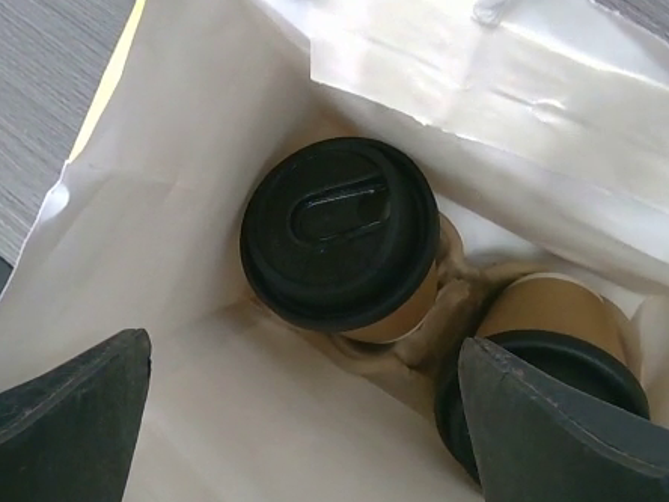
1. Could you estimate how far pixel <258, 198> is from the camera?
About 0.252 metres from the camera.
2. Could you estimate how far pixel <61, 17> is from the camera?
About 0.409 metres from the camera.
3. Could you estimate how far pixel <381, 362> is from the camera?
About 0.338 metres from the camera.
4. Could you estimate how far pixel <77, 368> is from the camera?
About 0.112 metres from the camera.
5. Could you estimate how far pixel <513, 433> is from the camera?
About 0.110 metres from the camera.
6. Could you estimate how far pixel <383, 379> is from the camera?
About 0.333 metres from the camera.
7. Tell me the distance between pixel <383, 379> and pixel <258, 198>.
It's about 0.139 metres.
